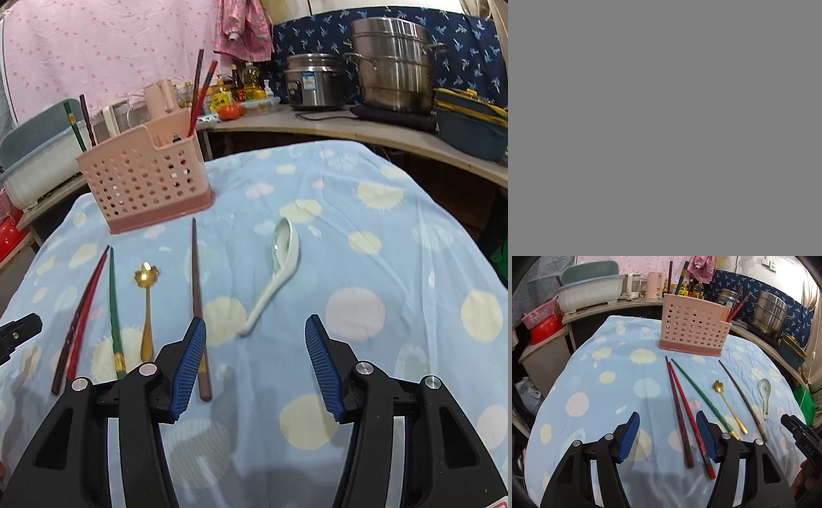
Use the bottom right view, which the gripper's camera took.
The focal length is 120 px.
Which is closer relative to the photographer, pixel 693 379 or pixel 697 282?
pixel 693 379

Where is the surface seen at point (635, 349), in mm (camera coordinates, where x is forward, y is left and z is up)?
(291, 81, 82)

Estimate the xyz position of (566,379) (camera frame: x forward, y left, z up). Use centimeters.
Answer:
(18.6, 21.4, 0.5)

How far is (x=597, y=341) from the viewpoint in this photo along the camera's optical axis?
304 mm

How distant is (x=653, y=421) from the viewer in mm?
163

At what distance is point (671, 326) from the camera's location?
0.884 ft

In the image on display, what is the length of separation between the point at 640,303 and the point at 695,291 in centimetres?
74.5

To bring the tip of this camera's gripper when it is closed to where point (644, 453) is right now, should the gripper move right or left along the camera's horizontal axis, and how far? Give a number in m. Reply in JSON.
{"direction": "left", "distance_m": 0.028}

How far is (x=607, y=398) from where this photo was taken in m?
0.177

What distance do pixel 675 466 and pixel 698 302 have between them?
303mm

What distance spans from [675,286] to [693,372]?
108.4 centimetres

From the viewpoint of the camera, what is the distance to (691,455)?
0.129 metres

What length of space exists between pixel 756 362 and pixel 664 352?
33.1 cm

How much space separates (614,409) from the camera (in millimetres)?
166

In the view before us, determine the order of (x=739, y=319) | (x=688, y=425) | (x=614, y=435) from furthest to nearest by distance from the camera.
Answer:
(x=739, y=319) > (x=688, y=425) > (x=614, y=435)

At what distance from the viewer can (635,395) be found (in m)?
0.193

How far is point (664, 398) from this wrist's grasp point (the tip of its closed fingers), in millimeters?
66

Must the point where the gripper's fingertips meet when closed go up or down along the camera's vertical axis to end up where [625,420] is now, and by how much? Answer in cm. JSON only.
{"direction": "down", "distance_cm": 2.0}

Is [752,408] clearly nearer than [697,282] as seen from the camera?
Yes

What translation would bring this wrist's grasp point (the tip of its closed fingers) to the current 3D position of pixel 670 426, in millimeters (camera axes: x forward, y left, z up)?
(30, -6, -29)

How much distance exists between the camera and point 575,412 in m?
0.144

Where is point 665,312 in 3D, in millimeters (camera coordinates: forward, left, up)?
(247, 5, 162)

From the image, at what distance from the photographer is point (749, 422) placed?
0.176 metres

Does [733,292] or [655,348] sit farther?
[733,292]

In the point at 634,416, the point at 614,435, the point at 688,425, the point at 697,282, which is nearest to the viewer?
the point at 614,435

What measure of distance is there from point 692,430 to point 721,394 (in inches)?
4.06

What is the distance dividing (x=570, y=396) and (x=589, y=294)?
0.593 metres
